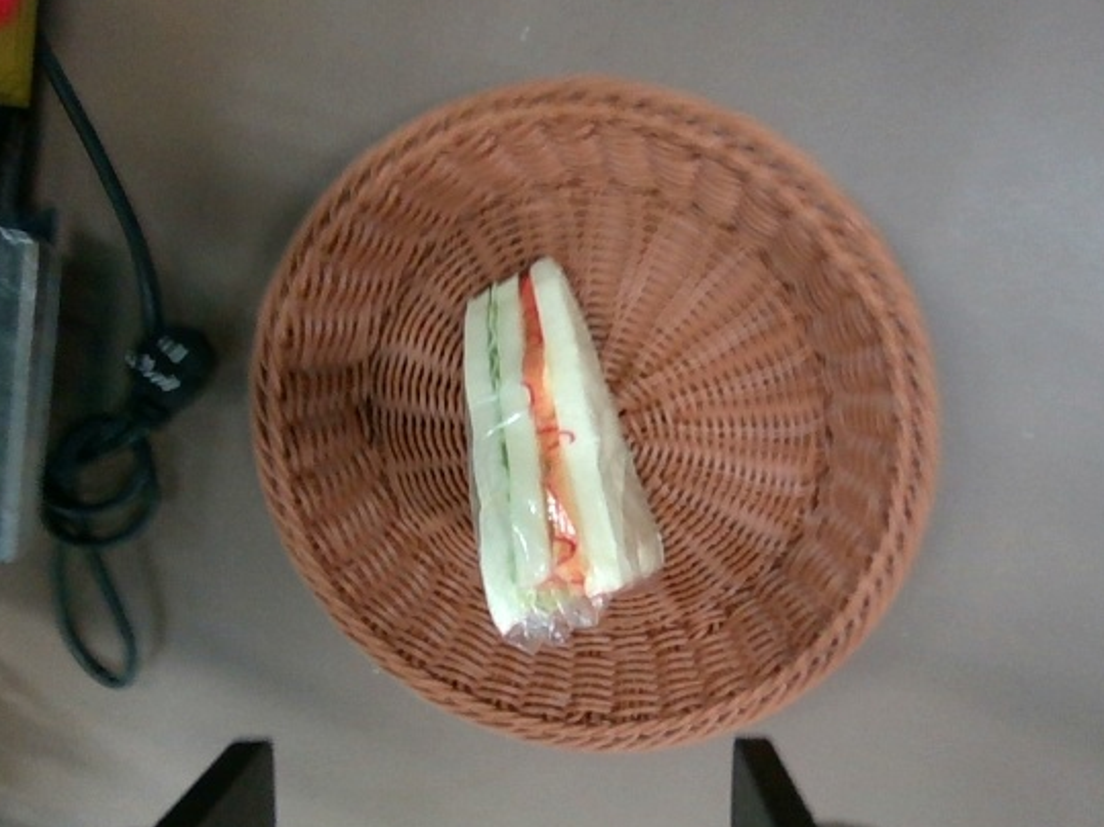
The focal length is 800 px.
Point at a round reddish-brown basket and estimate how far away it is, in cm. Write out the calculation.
Pixel: (775, 342)
Edges: (252, 414), (935, 414)
Size in the image = 935 - 252 = 683 px
Physical size ~ 29.0 cm
Distance = focal length * physical size / size in the image = 800 * 29.0 / 683 = 34.0 cm
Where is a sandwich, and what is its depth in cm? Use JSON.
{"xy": [552, 459], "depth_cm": 29.4}
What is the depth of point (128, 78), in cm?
37.1
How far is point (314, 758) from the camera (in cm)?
46.5
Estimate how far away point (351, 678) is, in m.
0.446
